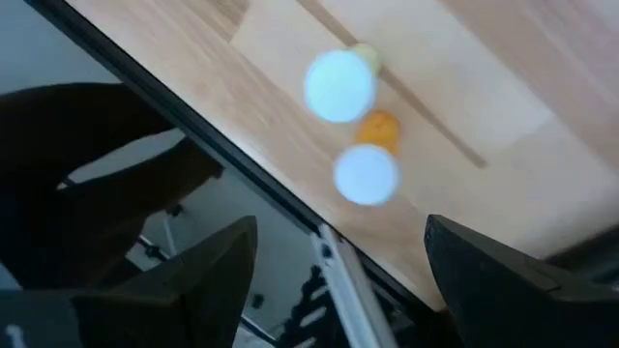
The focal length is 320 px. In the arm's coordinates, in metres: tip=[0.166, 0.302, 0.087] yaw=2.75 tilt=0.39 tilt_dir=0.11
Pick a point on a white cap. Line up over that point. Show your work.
White cap: pixel (366, 172)
Going straight down, the gripper lands at: (358, 191)
Offset right in the image ≈ 0.003 m
Offset up in the image ≈ 0.009 m
Image right, in the arm's axes = (cos(yaw), sin(yaw)) = (cos(2.75), sin(2.75)) = (-0.924, 0.382)
Image up, in the arm's axes = (-sin(yaw), cos(yaw)) = (-0.382, -0.924)
Move = offset right * image right + offset up * image up = 0.003 * (-0.924, 0.382) + 0.009 * (-0.382, -0.924) = (-0.006, -0.007) m
Goal = tip + move = (0.166, 0.302) + (-0.006, -0.007) = (0.160, 0.295) m
Length of the move = sqrt((-0.006)^2 + (-0.007)^2) = 0.009 m
Lined up already (within 0.02 m)? 0.009 < 0.02, so yes
